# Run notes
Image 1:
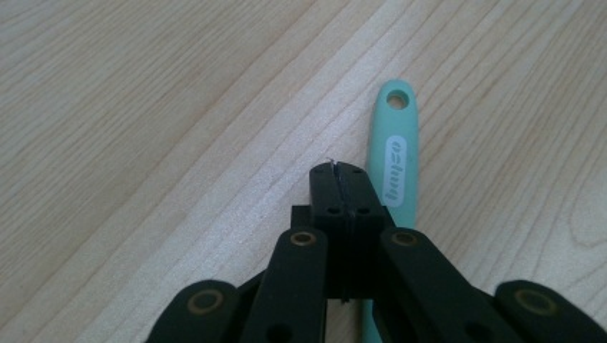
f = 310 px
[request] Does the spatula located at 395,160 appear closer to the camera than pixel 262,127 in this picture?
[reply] Yes.
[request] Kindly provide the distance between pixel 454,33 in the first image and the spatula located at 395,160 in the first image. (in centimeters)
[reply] 6.9
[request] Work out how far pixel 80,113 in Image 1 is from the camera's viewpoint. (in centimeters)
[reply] 12.2
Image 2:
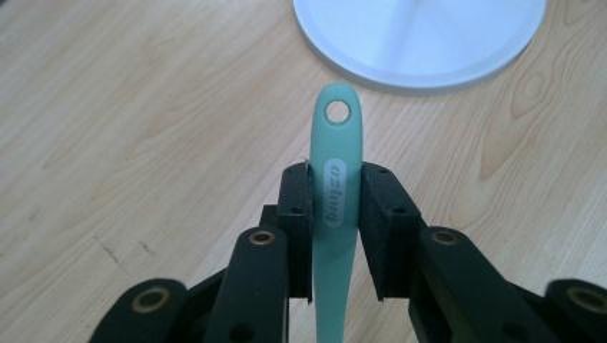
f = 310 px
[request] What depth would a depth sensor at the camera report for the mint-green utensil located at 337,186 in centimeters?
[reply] 9.8
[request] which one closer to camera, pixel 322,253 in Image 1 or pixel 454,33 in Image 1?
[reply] pixel 322,253 in Image 1
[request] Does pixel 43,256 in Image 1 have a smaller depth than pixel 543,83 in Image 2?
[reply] Yes.
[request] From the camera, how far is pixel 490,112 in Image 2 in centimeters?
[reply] 23.5
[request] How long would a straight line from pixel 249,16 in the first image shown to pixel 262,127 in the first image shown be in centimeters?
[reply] 4.8
